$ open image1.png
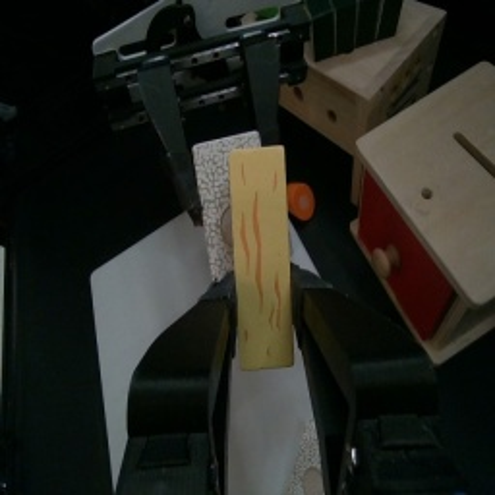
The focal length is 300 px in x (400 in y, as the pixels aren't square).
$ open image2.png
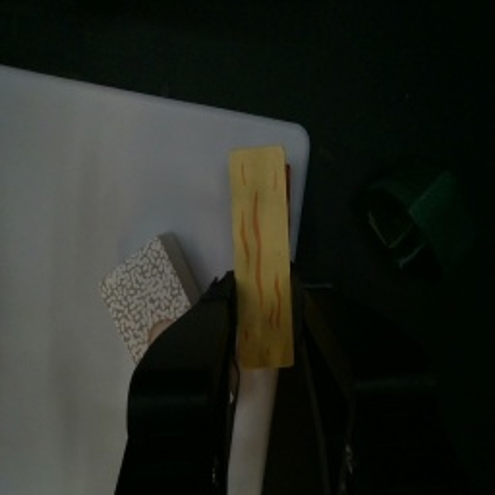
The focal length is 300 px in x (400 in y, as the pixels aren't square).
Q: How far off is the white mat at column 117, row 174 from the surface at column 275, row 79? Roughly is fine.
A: I'd say 10 cm.
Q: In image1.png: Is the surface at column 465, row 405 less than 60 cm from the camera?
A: Yes.
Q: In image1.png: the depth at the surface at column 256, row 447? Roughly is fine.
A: I'd estimate 29 cm.
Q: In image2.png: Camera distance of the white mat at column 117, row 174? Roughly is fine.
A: Depth: 17 cm.
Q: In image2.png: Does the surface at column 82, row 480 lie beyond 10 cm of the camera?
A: Yes.
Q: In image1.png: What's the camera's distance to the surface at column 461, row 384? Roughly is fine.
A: The depth is 29 cm.
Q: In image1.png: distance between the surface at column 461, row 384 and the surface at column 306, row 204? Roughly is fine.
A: I get 22 cm.
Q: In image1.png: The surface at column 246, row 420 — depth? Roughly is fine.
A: 30 cm or so.
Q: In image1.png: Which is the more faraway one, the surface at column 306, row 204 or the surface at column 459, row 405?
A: My answer is the surface at column 306, row 204.
